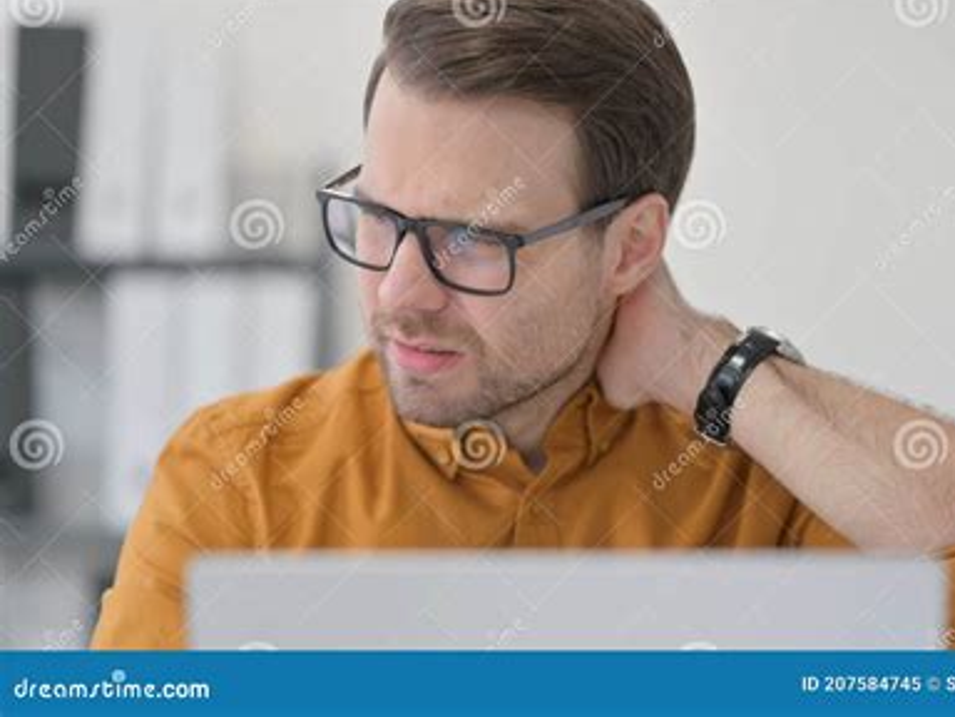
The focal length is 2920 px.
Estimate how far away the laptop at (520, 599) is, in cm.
144.7
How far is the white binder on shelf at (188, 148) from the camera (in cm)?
408.2
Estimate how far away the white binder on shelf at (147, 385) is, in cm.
416.4
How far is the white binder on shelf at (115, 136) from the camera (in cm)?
407.8
